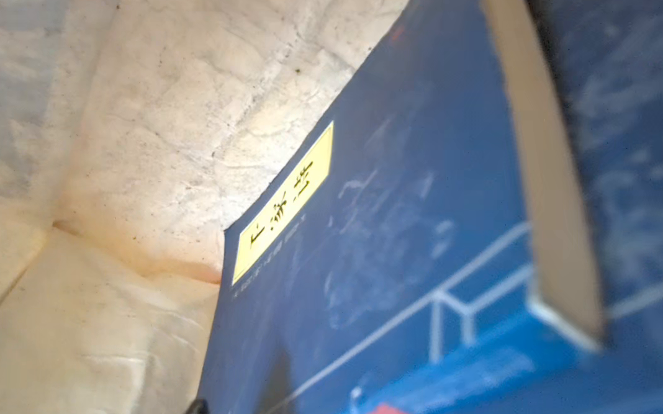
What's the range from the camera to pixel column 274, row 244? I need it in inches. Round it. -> Approximately 5 in.
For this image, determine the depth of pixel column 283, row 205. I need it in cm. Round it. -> Approximately 14 cm.
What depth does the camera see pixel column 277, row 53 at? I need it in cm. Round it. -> Approximately 13 cm.
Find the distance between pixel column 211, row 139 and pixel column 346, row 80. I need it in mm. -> Approximately 54 mm.
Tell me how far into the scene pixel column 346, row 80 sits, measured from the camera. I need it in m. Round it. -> Approximately 0.13 m.
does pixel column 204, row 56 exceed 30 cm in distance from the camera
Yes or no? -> No.
